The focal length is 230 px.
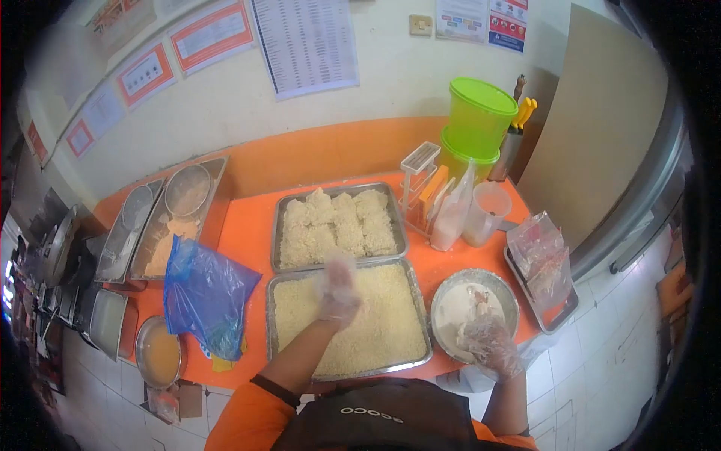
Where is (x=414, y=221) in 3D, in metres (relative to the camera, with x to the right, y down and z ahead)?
(0.210, -0.008, 0.686)

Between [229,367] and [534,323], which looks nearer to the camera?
[229,367]

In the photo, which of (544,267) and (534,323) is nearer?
(544,267)

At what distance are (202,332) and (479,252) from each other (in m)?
0.789

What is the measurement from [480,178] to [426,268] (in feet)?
1.133

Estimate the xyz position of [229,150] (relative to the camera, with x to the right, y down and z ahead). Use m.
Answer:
(-0.468, -0.296, 0.814)

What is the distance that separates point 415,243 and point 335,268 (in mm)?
287

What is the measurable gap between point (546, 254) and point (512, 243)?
11.0 centimetres

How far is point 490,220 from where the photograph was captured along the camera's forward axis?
1.583 ft

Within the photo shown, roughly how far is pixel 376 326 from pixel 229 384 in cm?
43.6

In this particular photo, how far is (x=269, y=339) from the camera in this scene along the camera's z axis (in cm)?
48.1

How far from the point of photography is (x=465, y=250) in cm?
61.3

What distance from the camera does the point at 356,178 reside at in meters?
0.818

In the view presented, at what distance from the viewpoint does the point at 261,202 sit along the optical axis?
811mm

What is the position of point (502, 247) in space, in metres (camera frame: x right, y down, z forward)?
(0.482, 0.071, 0.592)

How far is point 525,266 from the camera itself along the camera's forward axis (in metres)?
0.451

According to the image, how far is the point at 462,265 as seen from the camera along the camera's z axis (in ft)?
1.930

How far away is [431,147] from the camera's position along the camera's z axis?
0.587 meters

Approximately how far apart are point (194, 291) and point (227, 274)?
0.110m

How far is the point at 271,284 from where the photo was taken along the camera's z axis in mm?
574
